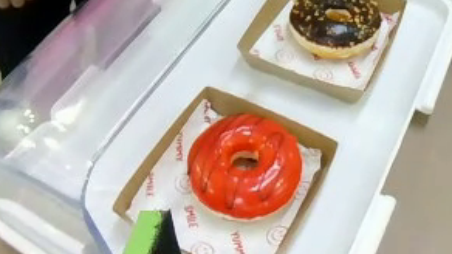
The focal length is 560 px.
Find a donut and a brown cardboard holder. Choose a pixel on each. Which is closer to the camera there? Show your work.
Donut: at (243, 161), depth ≈ 45.5 cm
Brown cardboard holder: at (390, 5), depth ≈ 60.2 cm
Depths: 45.5 < 60.2
Answer: donut
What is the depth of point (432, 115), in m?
0.525
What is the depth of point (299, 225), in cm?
43.0
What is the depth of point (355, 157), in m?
0.484
